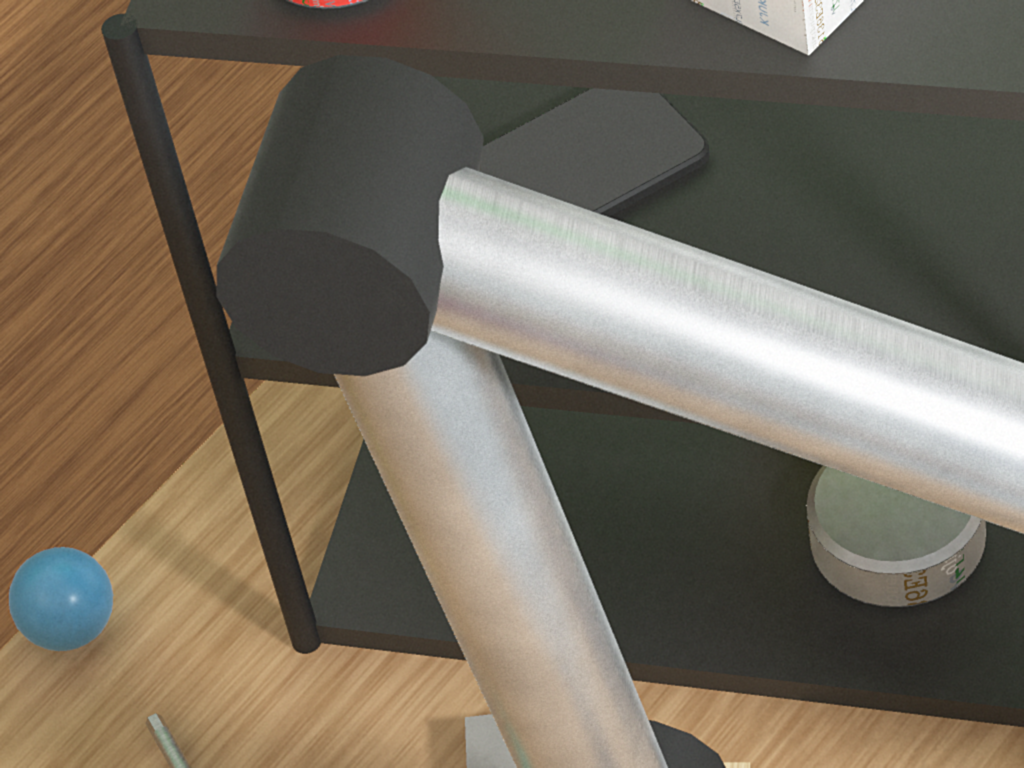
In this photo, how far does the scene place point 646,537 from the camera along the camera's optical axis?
5.602 feet

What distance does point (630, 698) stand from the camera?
1.344 meters

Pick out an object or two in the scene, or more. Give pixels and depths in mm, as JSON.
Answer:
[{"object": "ball", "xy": [61, 599], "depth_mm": 1693}]

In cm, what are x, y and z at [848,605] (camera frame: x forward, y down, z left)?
(166.4, 10.7, -16.2)

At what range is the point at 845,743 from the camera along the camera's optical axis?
163.1 cm

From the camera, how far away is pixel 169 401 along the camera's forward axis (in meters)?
2.246

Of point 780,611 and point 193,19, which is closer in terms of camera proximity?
point 193,19

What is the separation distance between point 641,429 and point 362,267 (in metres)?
0.654

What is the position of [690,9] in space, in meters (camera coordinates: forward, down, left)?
(1.355, -0.147, -0.070)

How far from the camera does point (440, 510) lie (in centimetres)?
122.5

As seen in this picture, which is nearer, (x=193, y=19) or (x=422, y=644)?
(x=193, y=19)

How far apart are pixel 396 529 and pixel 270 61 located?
1.316 feet

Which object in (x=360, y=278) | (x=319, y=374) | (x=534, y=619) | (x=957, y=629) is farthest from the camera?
(x=957, y=629)

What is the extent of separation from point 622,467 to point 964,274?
27.7 centimetres

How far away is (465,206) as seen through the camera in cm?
113.6

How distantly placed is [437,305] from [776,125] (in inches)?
19.09

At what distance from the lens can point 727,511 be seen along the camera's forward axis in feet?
5.614

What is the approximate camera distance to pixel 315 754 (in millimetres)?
1668
